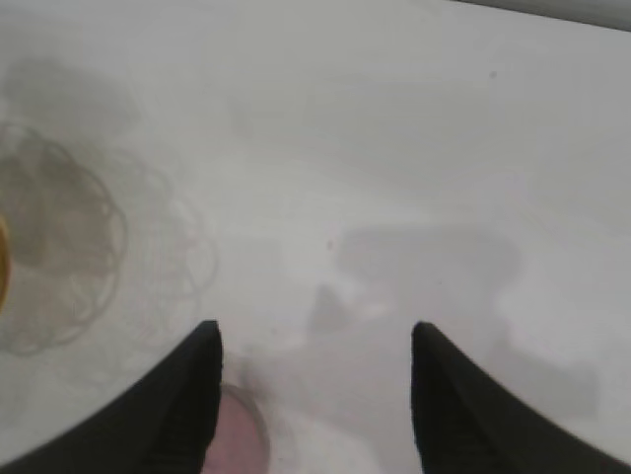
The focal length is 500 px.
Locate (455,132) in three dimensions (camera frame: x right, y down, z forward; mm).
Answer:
(68, -47, 253)

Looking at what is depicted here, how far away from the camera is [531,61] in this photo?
0.253 metres

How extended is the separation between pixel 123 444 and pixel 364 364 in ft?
0.578

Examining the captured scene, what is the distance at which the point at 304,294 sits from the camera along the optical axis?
24.9 centimetres

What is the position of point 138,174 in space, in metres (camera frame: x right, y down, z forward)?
(-0.099, -0.029, 0.279)

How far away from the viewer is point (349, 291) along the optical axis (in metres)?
0.245

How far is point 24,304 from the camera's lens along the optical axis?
274 millimetres

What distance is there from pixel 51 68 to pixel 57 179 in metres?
0.071

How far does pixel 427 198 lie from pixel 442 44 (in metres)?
0.083

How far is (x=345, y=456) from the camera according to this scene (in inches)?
9.09

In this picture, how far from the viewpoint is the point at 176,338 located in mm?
256

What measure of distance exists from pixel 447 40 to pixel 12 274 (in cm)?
26.4

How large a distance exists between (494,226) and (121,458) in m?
0.207

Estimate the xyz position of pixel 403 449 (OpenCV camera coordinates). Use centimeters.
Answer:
(3.8, 10.0, 22.7)

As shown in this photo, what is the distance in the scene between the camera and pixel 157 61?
29.3 cm

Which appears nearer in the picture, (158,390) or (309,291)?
(158,390)

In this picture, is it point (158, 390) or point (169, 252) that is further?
point (169, 252)

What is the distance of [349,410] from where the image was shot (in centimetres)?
23.4

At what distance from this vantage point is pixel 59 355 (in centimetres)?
26.4

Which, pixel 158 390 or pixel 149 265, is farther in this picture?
pixel 149 265

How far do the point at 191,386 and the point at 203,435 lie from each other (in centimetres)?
1.7
